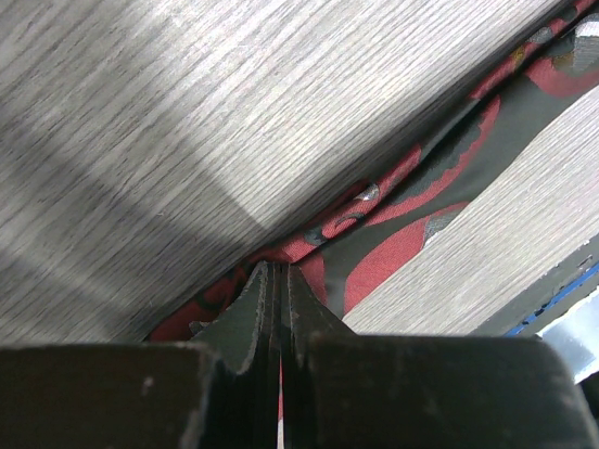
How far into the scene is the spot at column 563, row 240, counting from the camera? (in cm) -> around 28.4 cm
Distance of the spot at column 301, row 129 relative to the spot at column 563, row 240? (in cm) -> around 23.9 cm
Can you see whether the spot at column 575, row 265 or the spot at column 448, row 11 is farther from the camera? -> the spot at column 575, row 265
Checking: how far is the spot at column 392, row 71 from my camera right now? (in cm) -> around 12.7 cm
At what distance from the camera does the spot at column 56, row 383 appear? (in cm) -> around 3.2 cm
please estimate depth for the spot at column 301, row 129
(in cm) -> around 12.5 cm
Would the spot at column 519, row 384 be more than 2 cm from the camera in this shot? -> yes
